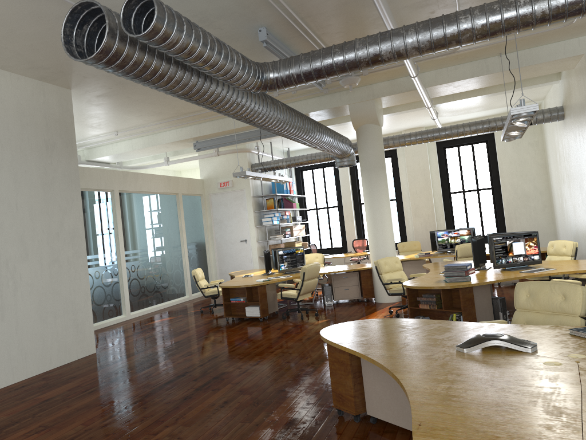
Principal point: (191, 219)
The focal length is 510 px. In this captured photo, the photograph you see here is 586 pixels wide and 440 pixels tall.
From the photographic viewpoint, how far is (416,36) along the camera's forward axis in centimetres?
514

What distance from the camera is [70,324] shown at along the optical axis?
26.3 feet

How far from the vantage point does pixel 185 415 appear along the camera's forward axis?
16.4ft

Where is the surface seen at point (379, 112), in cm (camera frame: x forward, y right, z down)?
(1059, 391, -224)

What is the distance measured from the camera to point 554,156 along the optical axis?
1289 cm

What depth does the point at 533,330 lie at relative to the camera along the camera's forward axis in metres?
3.98

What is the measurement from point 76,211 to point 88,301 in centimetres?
149

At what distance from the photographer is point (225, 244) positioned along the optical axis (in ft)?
50.9

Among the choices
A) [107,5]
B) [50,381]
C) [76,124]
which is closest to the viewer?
[107,5]

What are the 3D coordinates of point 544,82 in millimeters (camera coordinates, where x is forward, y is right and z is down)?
(11019, 7662, -2988)

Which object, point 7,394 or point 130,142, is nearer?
point 7,394

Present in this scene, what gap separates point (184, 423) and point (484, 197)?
855 inches

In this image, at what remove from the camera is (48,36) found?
638 cm

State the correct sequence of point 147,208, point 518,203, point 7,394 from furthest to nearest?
1. point 518,203
2. point 147,208
3. point 7,394

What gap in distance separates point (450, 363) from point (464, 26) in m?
3.38

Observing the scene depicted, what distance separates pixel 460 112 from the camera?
14046mm

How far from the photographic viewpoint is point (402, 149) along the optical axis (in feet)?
53.8

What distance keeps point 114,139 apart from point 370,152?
6.13 metres

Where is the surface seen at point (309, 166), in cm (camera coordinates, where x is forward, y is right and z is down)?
(1807, 421, -191)

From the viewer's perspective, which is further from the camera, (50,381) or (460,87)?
(460,87)

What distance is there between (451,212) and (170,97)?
35.7 ft

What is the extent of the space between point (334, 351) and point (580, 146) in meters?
8.49
